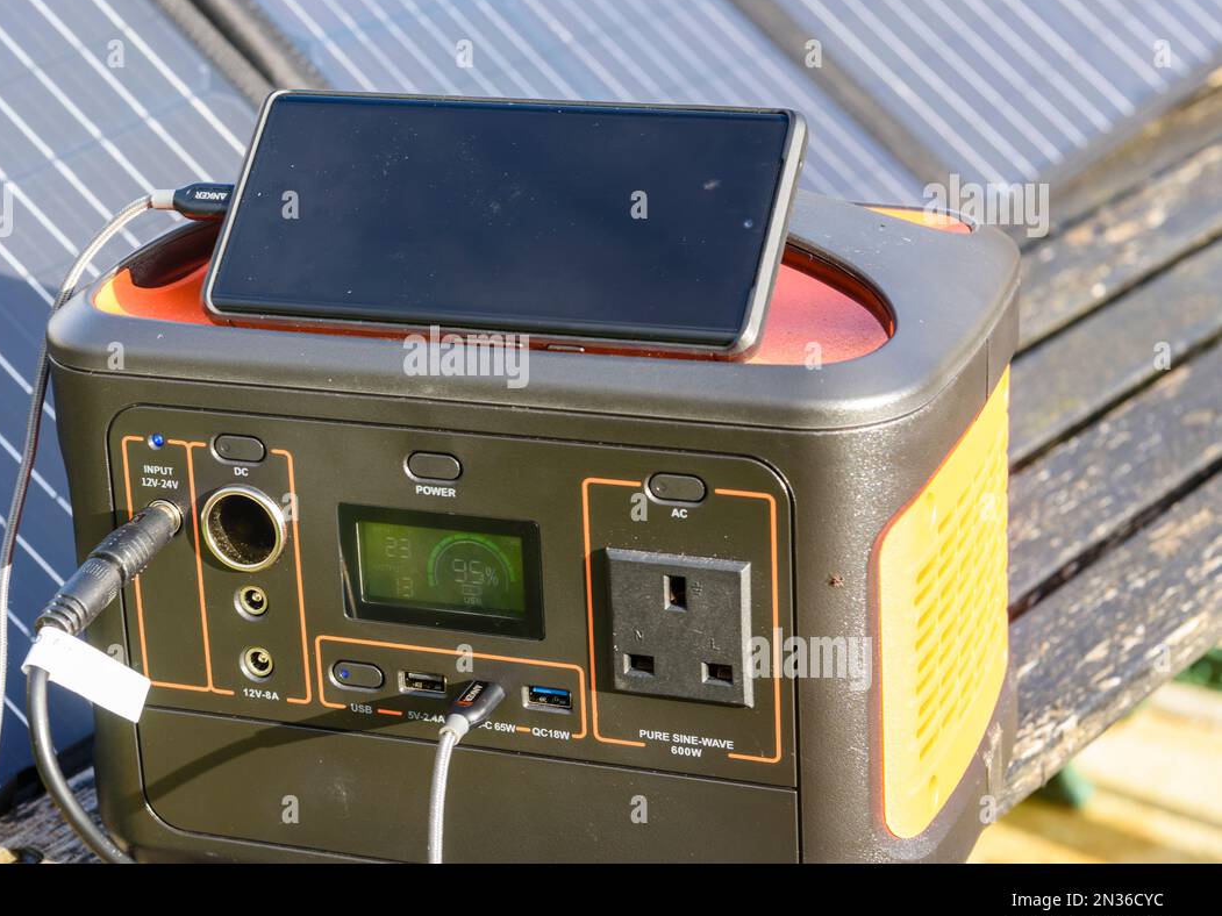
est. distance the black dc plug connector @ (112, 567) to the grey charging cable @ (155, 201) ... 14.0 cm
the grey charging cable @ (155, 201) observed depth ... 90.7 cm
camera range to the smartphone ... 81.5 cm
deeper of the spot at pixel (97, 20) and the portable power station ... the spot at pixel (97, 20)
